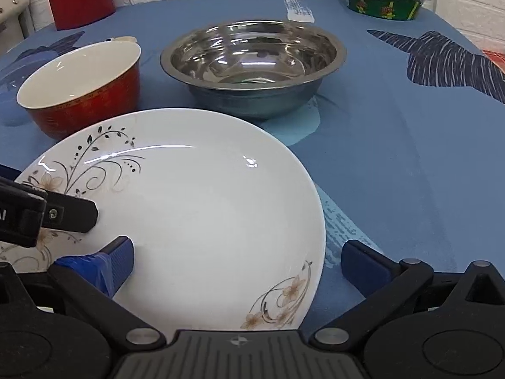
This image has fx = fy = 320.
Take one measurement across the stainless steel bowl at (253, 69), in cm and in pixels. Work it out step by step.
Real span: about 11.9 cm
Opposite edges: (164, 69), (336, 69)
Apparent span = 336 - 164 = 172 px
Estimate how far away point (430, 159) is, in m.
0.198
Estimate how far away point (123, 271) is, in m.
0.125
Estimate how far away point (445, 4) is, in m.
0.515
